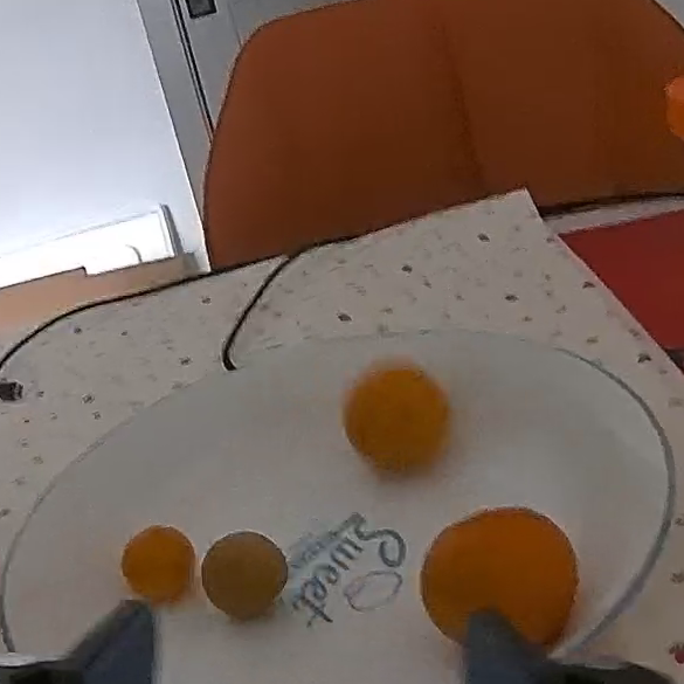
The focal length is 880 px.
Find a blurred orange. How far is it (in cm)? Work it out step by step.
Pixel: (396, 418)
Edges: (357, 377), (440, 460)
Apparent size = sqrt((440 - 357)^2 + (460 - 377)^2) = 117 px
Real size: about 4.2 cm
Distance from the camera = focal length * real size / apparent size = 880 * 4.2 / 117 = 31.6 cm
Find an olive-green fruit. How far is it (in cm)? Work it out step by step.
Pixel: (242, 574)
Edges: (224, 613), (262, 536)
Apparent size = sqrt((262 - 224)^2 + (613 - 536)^2) = 86 px
Real size: about 2.7 cm
Distance from the camera = focal length * real size / apparent size = 880 * 2.7 / 86 = 27.6 cm
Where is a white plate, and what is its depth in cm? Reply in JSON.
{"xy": [609, 413], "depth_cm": 26.6}
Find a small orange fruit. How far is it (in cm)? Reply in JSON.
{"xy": [157, 560], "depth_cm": 27.9}
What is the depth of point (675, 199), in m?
0.54
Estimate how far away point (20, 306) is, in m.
1.76
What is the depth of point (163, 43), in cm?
158.2
